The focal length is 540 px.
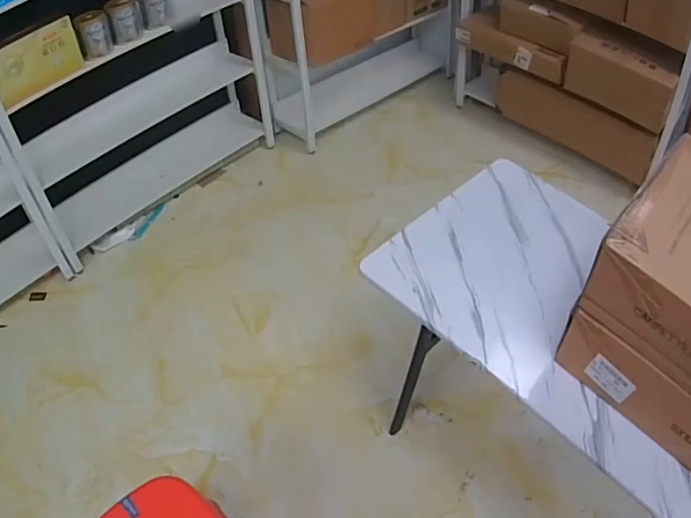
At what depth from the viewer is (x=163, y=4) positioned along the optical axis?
1.996 m

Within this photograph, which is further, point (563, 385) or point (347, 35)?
point (347, 35)

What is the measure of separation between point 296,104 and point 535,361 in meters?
2.011

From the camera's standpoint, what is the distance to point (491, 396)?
1.806 meters

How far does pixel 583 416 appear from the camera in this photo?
96.5 cm

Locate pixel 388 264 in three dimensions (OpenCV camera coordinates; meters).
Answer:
(0.098, 0.012, 1.251)

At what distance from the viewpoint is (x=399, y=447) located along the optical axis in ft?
5.607

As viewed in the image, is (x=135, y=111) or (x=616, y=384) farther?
(x=135, y=111)

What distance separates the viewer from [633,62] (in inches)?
86.02

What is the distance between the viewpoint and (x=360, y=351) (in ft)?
6.474

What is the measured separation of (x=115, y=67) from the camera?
1.986m

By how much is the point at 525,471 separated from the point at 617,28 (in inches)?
78.78

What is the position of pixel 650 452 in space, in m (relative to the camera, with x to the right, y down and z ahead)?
(0.601, 0.355, 0.878)

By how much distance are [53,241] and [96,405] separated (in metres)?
0.755

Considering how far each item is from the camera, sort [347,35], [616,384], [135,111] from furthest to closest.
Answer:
[347,35]
[135,111]
[616,384]

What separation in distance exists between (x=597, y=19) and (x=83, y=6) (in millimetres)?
2262

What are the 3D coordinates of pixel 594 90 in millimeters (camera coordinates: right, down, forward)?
(1239, -828, 2380)

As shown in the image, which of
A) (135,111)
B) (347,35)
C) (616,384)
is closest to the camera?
(616,384)

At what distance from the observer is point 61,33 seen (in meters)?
1.645

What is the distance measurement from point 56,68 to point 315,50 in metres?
1.236

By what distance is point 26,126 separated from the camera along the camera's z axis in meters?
1.760

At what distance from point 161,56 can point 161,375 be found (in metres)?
1.373
